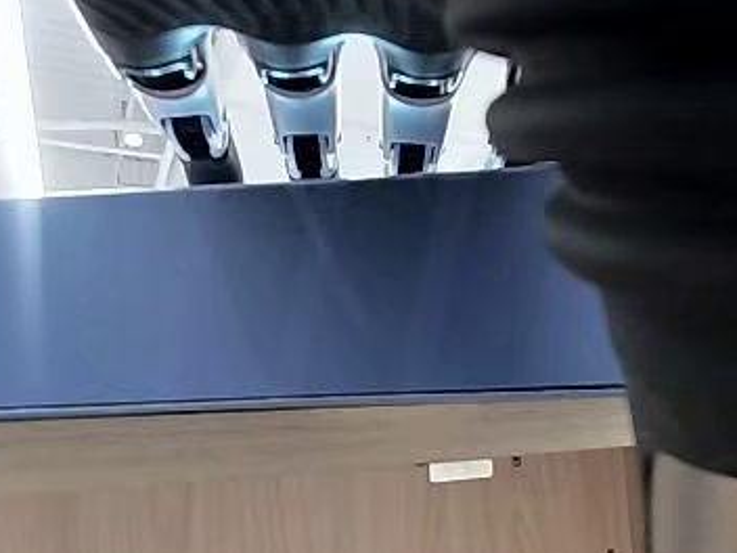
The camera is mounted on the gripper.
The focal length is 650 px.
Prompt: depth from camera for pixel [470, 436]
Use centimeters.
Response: Looks like 11.9 cm.

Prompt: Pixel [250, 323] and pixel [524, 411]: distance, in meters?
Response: My estimate is 0.053 m.

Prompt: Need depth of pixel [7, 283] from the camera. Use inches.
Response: Roughly 4.1 in.

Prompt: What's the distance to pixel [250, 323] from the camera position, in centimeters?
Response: The camera is 10.5 cm from pixel [250, 323].

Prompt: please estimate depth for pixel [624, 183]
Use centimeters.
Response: Roughly 6.0 cm from the viewpoint.

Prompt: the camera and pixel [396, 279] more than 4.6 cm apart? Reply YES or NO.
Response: YES

